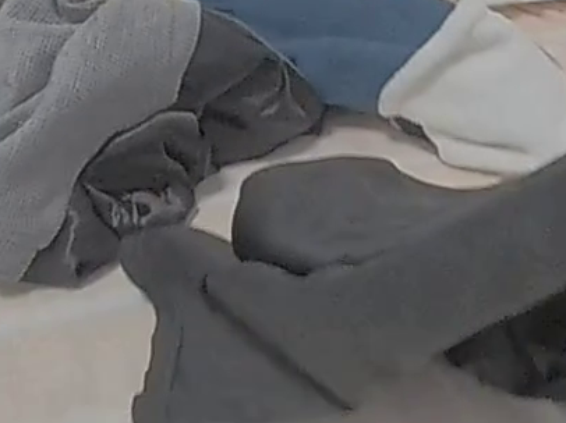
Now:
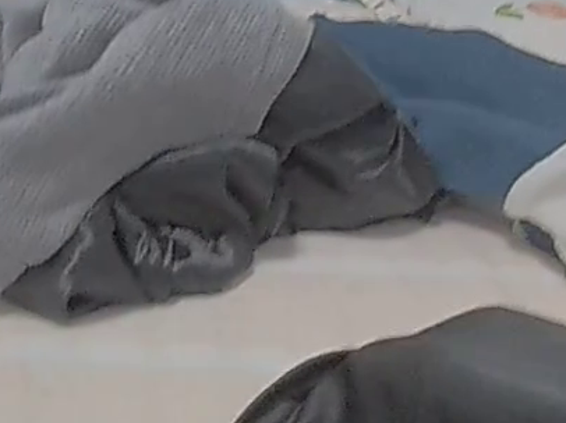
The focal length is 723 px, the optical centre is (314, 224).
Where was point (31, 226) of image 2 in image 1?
[35, 221]
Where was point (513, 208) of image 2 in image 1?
[386, 109]
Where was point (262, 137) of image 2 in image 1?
[181, 105]
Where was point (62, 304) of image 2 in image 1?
[70, 272]
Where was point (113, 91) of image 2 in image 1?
[68, 104]
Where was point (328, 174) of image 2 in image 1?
[236, 119]
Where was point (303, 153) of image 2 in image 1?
[213, 108]
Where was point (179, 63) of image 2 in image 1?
[109, 68]
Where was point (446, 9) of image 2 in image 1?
out of view
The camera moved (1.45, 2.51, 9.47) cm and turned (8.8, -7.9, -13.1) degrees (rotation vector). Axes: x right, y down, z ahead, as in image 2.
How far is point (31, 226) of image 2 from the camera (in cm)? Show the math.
In image 1: (35, 221)
Lens distortion: too large to triangulate
Depth by eye ≈ 25.7 cm
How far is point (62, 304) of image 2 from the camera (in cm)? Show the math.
In image 1: (70, 272)
Lens distortion: too large to triangulate
Depth by eye ≈ 26.5 cm
